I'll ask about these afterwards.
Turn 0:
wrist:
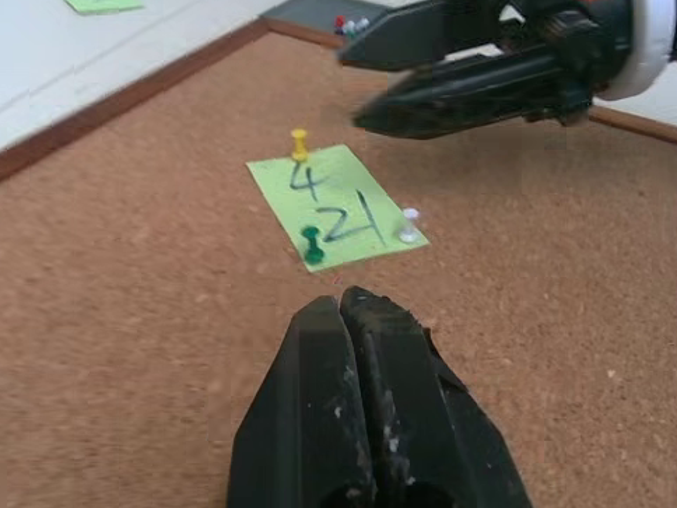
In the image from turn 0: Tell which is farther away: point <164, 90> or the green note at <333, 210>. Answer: point <164, 90>
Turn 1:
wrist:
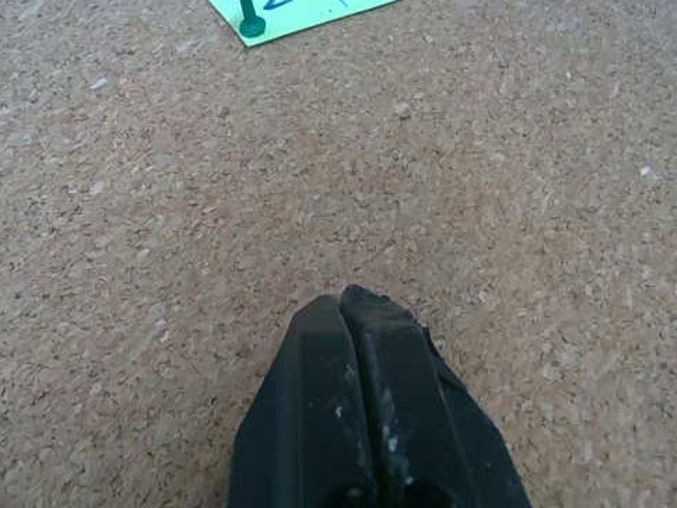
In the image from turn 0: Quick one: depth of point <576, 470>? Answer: 0.149 m
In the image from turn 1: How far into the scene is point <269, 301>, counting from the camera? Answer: 0.108 m
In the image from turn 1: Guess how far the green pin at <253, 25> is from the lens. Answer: 0.152 m
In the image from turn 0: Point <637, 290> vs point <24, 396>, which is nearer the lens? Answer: point <24, 396>
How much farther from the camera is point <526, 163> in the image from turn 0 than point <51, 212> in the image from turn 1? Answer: 0.155 m
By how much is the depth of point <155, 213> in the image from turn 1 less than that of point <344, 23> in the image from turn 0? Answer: 0.290 m
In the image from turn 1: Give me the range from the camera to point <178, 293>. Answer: 0.108 m
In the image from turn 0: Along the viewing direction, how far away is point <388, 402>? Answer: 0.065 m
